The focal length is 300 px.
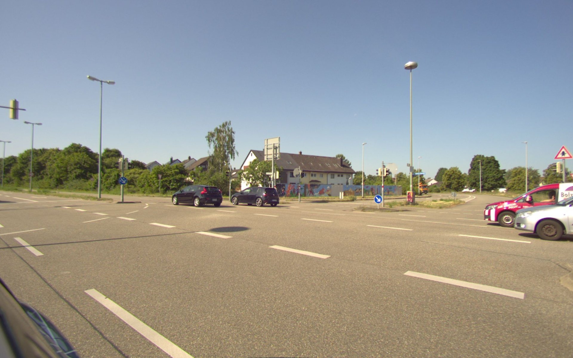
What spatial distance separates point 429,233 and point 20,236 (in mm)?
11613

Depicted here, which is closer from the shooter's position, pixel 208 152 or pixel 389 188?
pixel 208 152

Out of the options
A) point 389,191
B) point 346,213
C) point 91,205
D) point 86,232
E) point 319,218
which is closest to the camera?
point 86,232

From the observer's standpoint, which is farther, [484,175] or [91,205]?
[484,175]

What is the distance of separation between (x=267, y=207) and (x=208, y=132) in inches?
1430

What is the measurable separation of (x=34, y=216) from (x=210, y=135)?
41.1 meters

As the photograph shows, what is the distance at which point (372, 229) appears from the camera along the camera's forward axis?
9.70m

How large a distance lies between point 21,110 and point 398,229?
74.2ft

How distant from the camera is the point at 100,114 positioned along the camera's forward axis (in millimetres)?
26187

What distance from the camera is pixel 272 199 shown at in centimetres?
2050

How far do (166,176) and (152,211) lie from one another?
1360 inches

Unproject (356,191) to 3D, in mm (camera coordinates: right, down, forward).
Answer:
(13963, 2520, 56140)

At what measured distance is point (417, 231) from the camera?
941 cm

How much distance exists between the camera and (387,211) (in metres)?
19.5

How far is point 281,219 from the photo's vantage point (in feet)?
41.2

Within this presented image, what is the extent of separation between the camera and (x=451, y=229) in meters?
10.3

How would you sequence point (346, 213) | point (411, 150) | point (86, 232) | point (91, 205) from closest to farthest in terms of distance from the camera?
point (86, 232), point (346, 213), point (91, 205), point (411, 150)

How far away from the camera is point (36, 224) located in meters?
10.7

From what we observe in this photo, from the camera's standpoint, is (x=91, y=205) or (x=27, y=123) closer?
(x=91, y=205)

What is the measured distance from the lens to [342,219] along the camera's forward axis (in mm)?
13061

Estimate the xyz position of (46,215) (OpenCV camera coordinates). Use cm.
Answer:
(-1101, 170, 1390)

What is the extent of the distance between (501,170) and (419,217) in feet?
263

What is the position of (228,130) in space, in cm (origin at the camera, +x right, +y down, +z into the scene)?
(-929, -809, 5174)
